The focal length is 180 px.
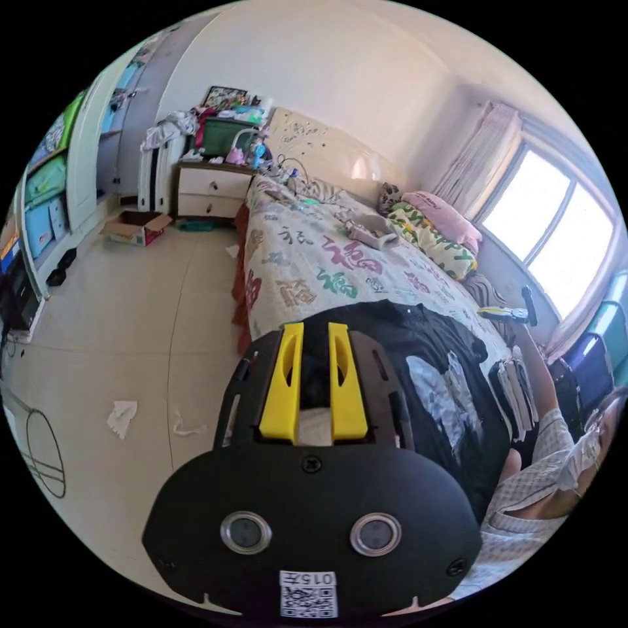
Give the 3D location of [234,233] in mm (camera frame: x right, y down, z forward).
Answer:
(-682, -713, 1332)

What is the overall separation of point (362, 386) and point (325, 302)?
343 mm

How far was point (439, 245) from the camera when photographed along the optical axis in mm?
1356

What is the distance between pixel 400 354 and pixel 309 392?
0.240 meters

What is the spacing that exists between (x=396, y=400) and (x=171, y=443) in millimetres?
772

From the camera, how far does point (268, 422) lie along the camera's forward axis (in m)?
0.063

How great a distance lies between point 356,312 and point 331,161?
1995mm

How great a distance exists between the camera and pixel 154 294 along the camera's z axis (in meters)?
0.751

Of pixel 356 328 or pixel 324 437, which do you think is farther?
pixel 356 328

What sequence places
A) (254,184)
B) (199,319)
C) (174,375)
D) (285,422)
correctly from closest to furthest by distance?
(285,422), (174,375), (199,319), (254,184)

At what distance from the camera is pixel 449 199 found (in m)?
1.614

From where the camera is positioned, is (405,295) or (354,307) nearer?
(354,307)

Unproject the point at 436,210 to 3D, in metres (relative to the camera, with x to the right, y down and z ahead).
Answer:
(1.189, -1.092, 1.415)

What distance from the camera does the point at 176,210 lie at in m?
1.033

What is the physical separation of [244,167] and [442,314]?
1.591m

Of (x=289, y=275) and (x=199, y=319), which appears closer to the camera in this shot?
(x=289, y=275)

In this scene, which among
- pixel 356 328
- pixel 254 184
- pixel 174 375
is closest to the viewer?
pixel 356 328

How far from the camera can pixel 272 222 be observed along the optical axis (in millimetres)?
625

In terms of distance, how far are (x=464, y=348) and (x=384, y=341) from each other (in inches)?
16.73

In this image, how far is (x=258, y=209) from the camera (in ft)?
2.332

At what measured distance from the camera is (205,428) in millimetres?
528

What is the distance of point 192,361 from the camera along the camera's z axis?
663 mm

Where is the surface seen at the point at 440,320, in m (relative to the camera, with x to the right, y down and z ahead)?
(0.459, 0.002, 0.593)
